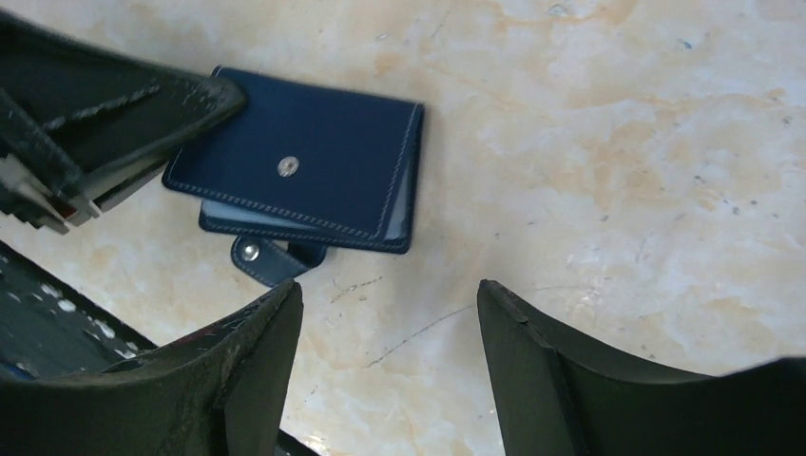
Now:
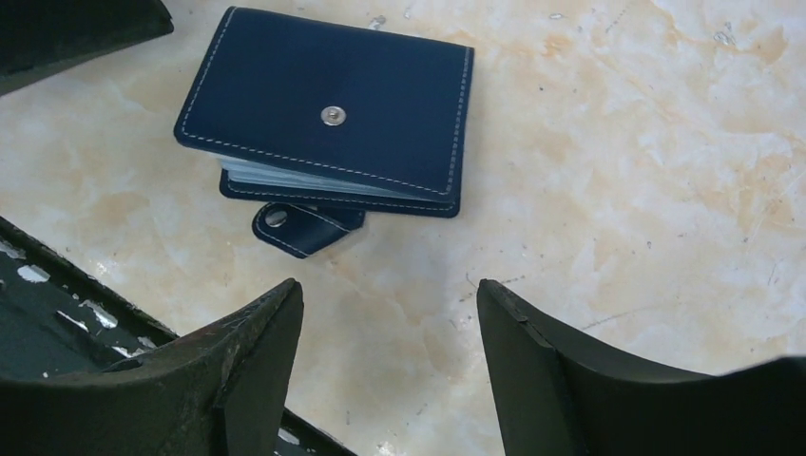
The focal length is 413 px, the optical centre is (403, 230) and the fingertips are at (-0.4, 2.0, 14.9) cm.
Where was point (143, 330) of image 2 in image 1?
[131, 337]
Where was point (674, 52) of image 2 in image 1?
[505, 40]
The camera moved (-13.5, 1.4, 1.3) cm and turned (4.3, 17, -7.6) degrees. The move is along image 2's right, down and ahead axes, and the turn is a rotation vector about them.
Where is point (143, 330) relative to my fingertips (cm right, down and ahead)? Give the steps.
In image 1: (131, 337)
Lens distortion: small
With the camera's turn undone = (131, 337) rotated by (-4.3, -17, 7.6) degrees = (-127, 351)
Shift in x = -127 - 143 = -270 px
Pixels from centre = -127 - 403 = -530 px
Depth = (focal length * move right - pixels from centre * move ahead) / shift = (413 * (-13.5) - (-530) * 1.3) / (-270) = (-5575.5 - (-689)) / (-270) = -4886.5 / (-270) = 18.1 cm
Right of the camera = (x - centre x) * depth / focal length = (143 - 403) * 18.1 / 413 = -11.4 cm
Down from the camera = (y - centre y) * depth / focal length = (330 - 230) * 18.1 / 413 = 4.4 cm
Offset = (right, down, depth) - fingertips = (-11.4, 4.4, 18.1) - (-0.4, 2.0, 14.9) = (-11.0, 2.4, 3.2) cm
If I closed now, would that point be between the fingertips? no
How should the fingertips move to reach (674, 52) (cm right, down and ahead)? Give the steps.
In image 1: (505, 40)
Lens distortion: small
With the camera's turn undone = (505, 40) rotated by (-4.3, -17, 7.6) degrees = (400, 88)
Shift in x = 400 - 674 = -274 px
Pixels from centre = 400 - 403 = -3 px
Depth = (focal length * move right - pixels from centre * move ahead) / shift = (413 * (-13.5) - (-3) * 1.3) / (-274) = (-5575.5 - (-3.9)) / (-274) = -5571.6 / (-274) = 20.3 cm
Right of the camera: about 13.5 cm
Down from the camera: about -8.9 cm
Offset = (right, down, depth) - fingertips = (13.5, -8.9, 20.3) - (-0.4, 2.0, 14.9) = (13.9, -10.9, 5.4) cm
If I closed now, would that point be between the fingertips? no
